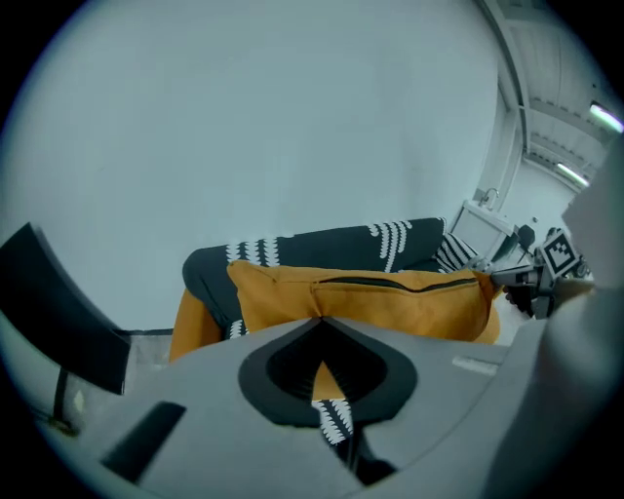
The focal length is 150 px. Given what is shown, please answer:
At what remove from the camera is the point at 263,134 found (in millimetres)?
345

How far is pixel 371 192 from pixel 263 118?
1.608ft

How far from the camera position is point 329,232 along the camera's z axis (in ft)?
1.980

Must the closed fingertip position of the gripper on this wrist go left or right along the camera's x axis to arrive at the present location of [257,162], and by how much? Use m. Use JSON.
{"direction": "left", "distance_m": 0.178}

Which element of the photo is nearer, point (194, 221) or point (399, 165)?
point (194, 221)

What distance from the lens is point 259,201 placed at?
45.9 centimetres

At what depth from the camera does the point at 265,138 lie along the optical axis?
35.5 centimetres

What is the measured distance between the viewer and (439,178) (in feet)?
2.232

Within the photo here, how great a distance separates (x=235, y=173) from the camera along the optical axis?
1.256 feet

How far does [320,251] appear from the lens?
1.918 feet

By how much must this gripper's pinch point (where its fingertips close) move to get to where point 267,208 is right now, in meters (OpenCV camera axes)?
(-0.169, -0.189, 0.371)

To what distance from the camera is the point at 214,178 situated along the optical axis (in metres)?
0.366

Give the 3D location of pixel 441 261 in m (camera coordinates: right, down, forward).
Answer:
(0.938, 0.106, 0.892)

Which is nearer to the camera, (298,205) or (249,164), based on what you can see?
(249,164)

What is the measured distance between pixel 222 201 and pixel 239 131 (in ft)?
0.711

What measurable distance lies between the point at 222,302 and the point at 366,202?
71.4 cm

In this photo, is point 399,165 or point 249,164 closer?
point 249,164

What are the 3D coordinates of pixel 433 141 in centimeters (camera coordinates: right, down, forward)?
(59.7, -53.3, 52.2)

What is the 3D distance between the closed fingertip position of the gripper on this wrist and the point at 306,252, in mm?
453

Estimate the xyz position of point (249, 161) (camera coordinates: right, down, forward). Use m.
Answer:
(-0.194, -0.255, 0.378)

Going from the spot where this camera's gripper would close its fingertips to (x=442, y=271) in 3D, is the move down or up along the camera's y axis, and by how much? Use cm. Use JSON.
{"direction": "down", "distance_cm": 11.1}

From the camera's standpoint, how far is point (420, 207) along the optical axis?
0.759 metres

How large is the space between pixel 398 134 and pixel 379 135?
103mm

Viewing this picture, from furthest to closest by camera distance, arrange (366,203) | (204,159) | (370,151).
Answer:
(366,203) → (370,151) → (204,159)

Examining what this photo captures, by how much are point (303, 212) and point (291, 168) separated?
6.59 inches

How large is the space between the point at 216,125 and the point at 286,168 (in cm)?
23.9

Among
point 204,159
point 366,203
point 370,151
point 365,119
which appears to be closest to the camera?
point 204,159
